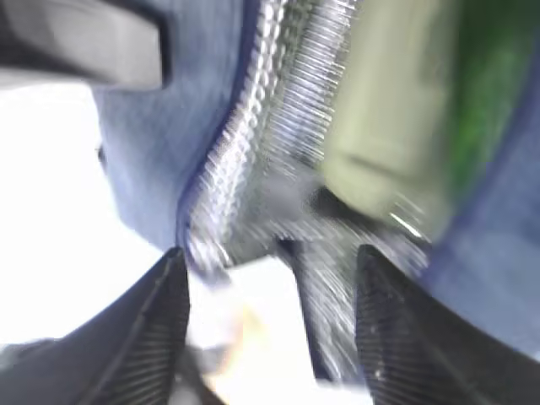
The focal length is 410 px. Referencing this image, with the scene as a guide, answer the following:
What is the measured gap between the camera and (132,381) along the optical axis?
0.255 feet

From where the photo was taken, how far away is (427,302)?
8.7cm

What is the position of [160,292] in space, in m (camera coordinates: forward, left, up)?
(0.095, 0.025, -0.024)

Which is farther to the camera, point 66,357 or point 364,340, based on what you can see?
point 364,340

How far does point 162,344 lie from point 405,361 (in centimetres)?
5.4

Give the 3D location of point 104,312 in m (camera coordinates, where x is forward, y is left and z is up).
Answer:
(0.086, 0.035, -0.026)

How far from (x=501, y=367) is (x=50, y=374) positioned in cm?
6.9

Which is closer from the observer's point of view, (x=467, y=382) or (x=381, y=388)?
(x=467, y=382)

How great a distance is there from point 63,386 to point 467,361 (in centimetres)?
6.2

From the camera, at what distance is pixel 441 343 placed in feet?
0.237

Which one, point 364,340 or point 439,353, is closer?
point 439,353

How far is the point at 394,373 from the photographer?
8.9 centimetres

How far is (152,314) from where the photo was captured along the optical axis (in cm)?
9.0

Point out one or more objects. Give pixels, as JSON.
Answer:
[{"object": "lunch box", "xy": [383, 143]}]

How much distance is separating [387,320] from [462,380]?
3.2 cm

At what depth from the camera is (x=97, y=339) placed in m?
0.075

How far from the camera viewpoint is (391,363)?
9.1cm

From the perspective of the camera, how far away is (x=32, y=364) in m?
0.068
